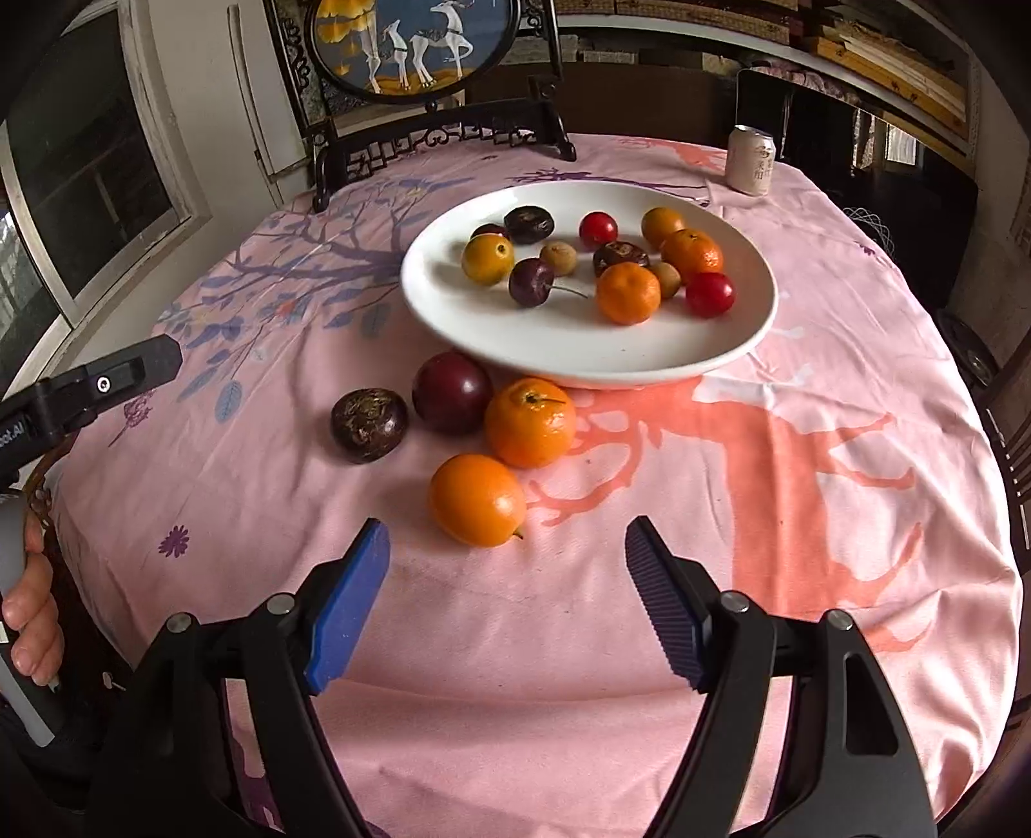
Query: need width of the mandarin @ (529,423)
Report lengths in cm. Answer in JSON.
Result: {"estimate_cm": 4.1}
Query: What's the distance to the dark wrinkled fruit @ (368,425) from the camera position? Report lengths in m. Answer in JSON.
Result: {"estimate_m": 0.184}
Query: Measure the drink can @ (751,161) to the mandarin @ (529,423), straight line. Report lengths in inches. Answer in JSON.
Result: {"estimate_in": 18.5}
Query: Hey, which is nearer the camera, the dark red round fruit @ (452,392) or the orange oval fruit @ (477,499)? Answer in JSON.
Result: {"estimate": "orange oval fruit"}
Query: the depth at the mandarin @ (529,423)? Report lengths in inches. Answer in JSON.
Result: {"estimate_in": 6.4}
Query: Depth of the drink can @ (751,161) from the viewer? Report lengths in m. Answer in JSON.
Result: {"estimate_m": 0.344}
